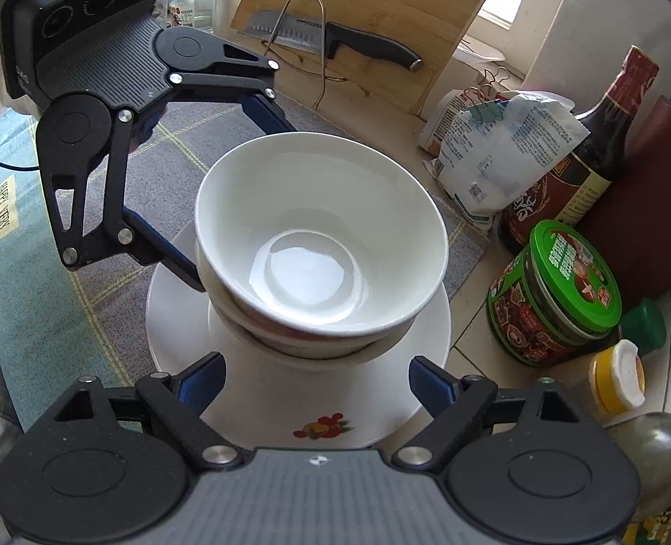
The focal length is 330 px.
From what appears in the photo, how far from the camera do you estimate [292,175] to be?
14.7cm

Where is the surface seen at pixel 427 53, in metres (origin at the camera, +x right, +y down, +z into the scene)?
(0.099, -0.229, 0.281)

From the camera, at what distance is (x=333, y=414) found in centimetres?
17.1

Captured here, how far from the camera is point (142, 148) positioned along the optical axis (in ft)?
0.986

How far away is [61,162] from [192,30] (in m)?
0.119

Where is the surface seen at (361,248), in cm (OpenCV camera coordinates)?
(1.2, -1.2, 15.8)

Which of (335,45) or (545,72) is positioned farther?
(335,45)

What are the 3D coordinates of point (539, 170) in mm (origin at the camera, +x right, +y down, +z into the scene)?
(173, -87, 230)

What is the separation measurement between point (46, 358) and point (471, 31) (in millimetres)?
630

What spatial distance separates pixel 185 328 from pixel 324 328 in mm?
121

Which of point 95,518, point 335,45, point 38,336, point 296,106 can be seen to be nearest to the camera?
point 95,518

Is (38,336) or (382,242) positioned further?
(38,336)

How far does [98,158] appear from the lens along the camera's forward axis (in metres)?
0.122

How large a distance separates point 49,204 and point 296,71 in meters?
0.443

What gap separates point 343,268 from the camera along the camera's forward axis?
0.509 feet

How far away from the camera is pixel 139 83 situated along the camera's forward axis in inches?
5.18

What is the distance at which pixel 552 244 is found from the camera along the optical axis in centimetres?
21.3

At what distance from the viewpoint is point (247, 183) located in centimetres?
13.5

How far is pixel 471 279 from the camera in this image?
0.914 feet

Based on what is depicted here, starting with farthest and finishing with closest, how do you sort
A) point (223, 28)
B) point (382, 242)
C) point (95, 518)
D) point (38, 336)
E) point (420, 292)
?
point (223, 28)
point (38, 336)
point (382, 242)
point (420, 292)
point (95, 518)

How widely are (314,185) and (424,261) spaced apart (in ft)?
0.205

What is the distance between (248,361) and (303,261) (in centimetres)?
7.8

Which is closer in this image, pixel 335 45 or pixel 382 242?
pixel 382 242
